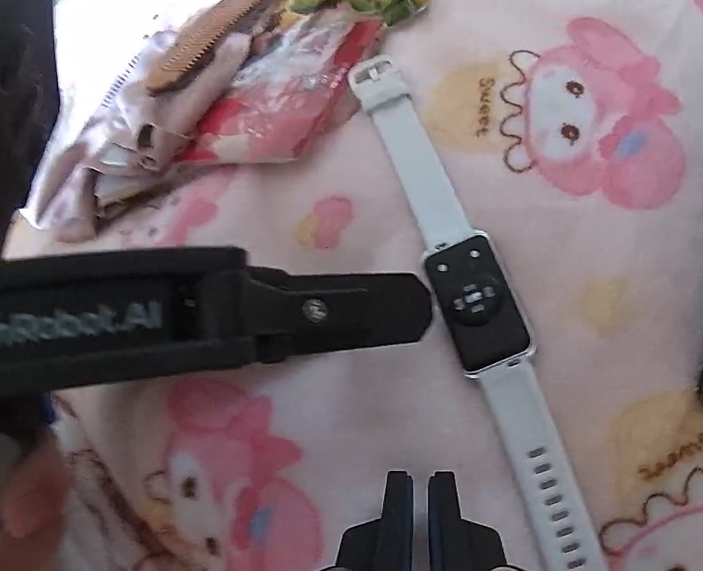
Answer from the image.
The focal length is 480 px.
Of the spot at (670, 308) and the spot at (181, 385), the lower depth value goes to the spot at (670, 308).
Of the spot at (657, 424) and the spot at (450, 199), the lower depth value goes to the spot at (657, 424).
Of the spot at (670, 416) and the spot at (431, 230), the lower depth value goes to the spot at (670, 416).
Measured in 3D, the distance from the spot at (181, 385) to the spot at (450, 199) is 5 inches.
The distance between the lens and the spot at (677, 378) is 5 inches.
The distance from the spot at (677, 378) to the spot at (670, 308) is 1 inch.
